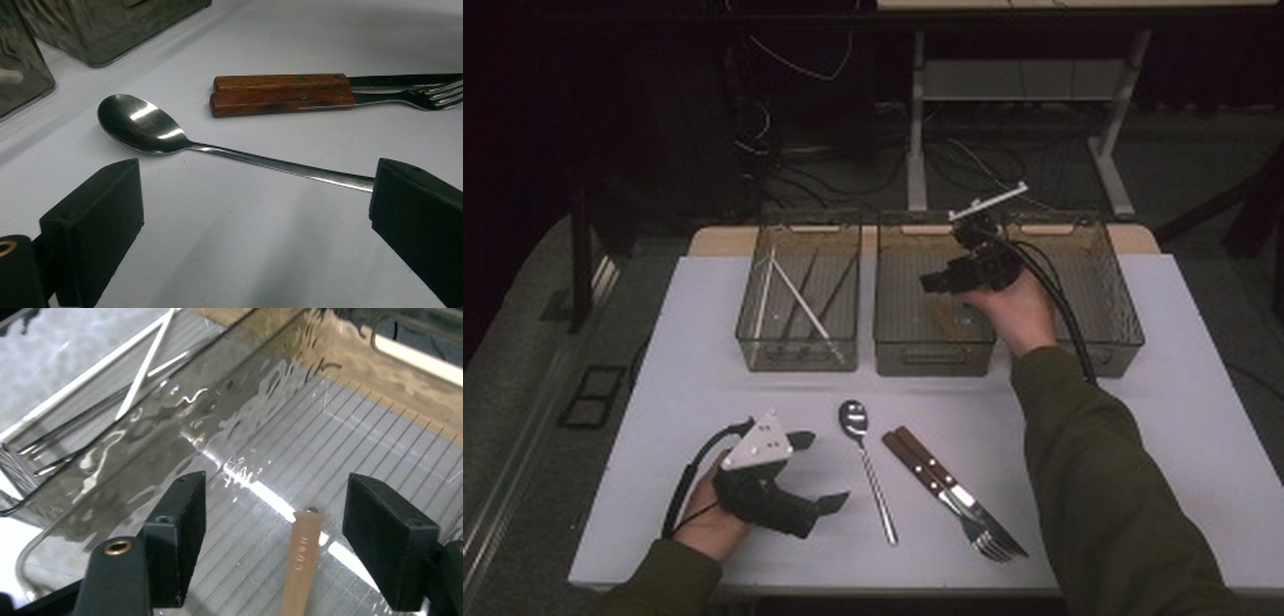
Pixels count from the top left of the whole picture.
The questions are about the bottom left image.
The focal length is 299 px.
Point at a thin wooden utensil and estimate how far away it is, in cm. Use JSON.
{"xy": [299, 571], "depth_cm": 18.7}
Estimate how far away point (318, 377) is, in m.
0.260
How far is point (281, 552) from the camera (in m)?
0.194
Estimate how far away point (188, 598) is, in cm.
18.8
